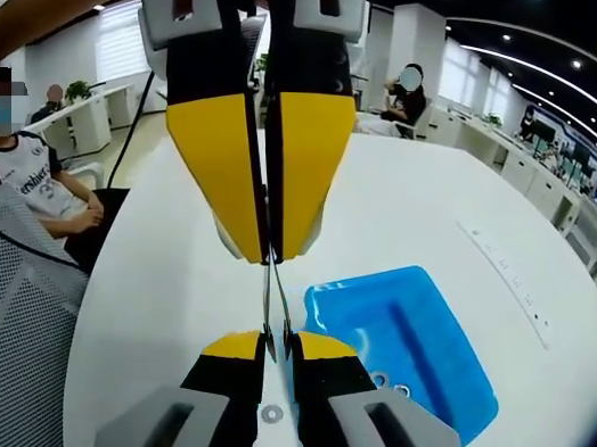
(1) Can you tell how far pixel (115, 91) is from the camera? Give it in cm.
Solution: Depth: 241.7 centimetres.
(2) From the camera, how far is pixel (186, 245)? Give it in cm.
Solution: I'd say 26.6 centimetres.
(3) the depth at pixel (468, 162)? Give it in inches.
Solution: Maybe 28.6 inches.
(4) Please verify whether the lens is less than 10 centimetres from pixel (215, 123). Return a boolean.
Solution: true
